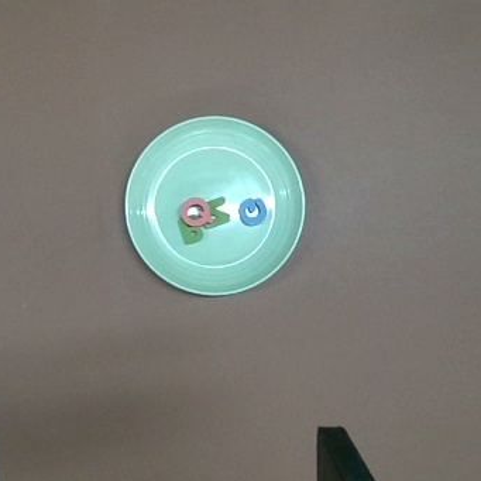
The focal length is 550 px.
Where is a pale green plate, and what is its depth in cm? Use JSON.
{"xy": [209, 158], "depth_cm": 62.0}
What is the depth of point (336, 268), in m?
0.617
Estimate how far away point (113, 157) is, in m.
0.627
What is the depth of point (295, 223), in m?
0.603
